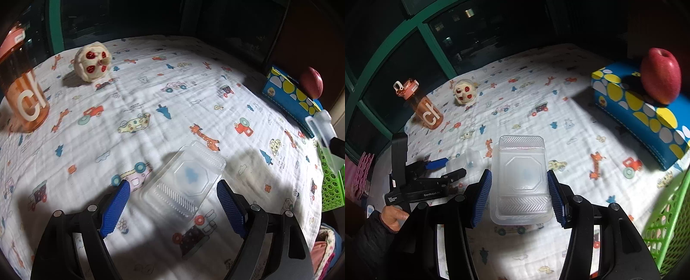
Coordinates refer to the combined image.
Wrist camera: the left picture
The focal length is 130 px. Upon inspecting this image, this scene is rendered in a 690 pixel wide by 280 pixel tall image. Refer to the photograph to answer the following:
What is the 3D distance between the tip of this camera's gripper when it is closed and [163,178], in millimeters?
11

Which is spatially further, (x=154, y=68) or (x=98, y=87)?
(x=154, y=68)

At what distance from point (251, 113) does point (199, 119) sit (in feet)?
0.407

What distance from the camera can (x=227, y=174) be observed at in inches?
5.78

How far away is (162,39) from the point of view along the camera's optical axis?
0.416 meters

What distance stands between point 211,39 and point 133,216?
30.18 inches

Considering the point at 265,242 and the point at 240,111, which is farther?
the point at 240,111

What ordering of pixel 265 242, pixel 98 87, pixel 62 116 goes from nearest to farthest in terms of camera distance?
pixel 265 242, pixel 62 116, pixel 98 87

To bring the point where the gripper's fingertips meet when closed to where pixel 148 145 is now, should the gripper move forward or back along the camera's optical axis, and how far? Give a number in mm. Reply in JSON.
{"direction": "forward", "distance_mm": 25}

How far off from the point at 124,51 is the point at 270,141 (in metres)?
0.472

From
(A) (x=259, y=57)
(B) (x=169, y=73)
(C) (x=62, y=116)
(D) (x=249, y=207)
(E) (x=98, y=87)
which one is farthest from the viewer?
(A) (x=259, y=57)

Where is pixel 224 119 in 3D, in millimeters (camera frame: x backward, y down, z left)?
(-198, -43, -85)

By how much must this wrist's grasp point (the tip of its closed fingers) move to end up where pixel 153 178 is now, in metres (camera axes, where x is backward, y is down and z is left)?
(-0.004, -0.002, 0.020)

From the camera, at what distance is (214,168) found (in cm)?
14.9

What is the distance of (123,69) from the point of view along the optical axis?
254 millimetres

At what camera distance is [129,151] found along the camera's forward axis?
148mm

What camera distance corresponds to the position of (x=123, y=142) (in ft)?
0.503

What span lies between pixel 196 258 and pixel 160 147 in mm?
130

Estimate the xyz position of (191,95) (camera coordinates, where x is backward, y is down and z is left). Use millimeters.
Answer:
(-219, -88, -35)

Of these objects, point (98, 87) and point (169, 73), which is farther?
point (169, 73)

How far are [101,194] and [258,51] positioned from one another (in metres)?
0.710

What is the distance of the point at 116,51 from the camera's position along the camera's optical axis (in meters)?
0.325

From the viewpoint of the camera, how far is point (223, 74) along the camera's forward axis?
30.0cm

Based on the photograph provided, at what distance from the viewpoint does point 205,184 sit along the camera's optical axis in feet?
0.452

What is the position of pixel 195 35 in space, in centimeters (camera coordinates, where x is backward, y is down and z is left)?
(-52.9, -60.2, -12.6)

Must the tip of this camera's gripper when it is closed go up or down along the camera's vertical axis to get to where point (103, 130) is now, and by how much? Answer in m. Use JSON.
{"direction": "up", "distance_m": 0.056}

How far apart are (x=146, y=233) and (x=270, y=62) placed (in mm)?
568
